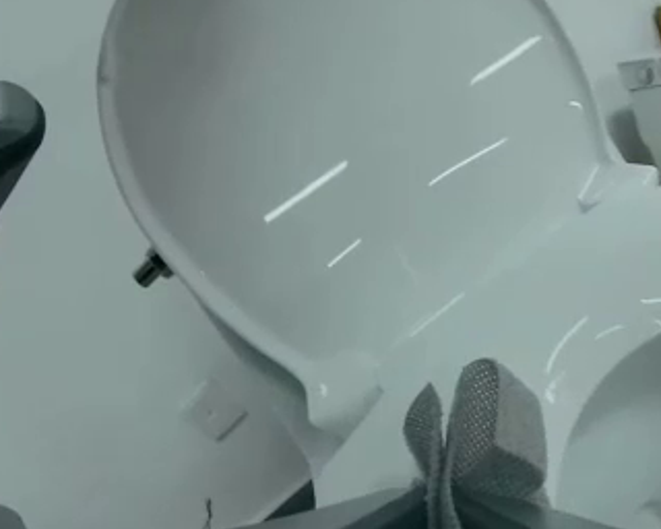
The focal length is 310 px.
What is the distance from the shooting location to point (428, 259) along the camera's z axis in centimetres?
21.9

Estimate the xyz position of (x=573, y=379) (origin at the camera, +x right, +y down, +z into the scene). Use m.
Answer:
(0.117, 0.054, 0.115)

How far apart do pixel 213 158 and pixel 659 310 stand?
30.0cm

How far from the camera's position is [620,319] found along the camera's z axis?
0.116 meters

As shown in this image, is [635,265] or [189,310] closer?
[635,265]

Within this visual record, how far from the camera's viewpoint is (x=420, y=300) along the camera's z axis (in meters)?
0.215

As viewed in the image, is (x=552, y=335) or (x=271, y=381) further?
(x=271, y=381)

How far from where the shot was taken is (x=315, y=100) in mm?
242

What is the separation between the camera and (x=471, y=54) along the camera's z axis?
0.230 meters

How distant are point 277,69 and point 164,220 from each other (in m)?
0.138

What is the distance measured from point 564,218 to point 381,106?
6.60 inches

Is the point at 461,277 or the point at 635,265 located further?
the point at 461,277

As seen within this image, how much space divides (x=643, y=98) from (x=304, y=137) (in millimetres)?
868

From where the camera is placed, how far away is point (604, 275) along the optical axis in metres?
0.135

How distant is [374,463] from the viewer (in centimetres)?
12.2

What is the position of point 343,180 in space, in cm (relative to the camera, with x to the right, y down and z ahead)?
(0.8, -6.0, 23.1)

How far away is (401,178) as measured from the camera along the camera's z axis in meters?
0.227

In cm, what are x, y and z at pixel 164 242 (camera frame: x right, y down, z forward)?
(-11.3, -1.7, 22.0)

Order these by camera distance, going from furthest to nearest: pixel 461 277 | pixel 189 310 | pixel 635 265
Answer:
pixel 189 310, pixel 461 277, pixel 635 265

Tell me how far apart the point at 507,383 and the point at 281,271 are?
0.167 metres

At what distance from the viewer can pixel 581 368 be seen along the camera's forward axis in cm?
11.5

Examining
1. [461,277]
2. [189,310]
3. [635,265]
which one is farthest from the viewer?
[189,310]

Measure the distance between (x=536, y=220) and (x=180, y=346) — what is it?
606 mm
